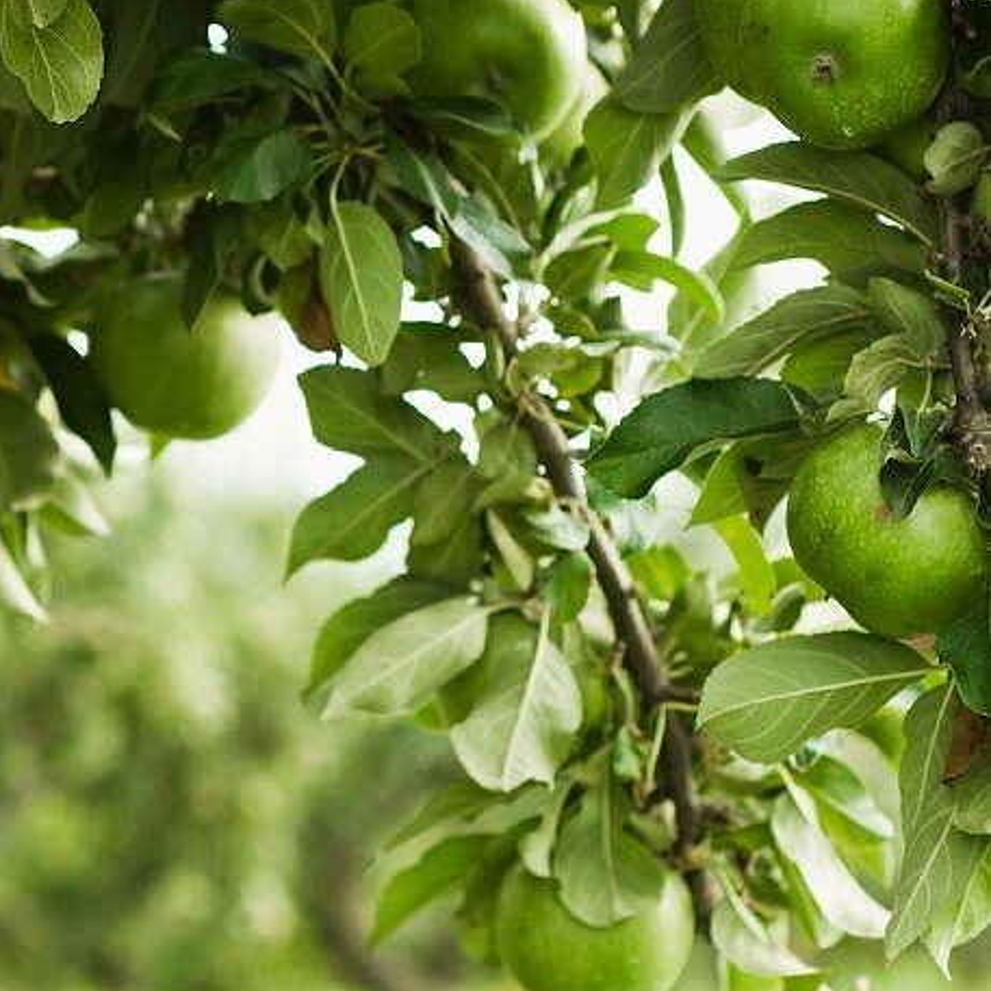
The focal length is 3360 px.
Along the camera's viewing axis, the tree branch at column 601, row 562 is 127.8 cm out.
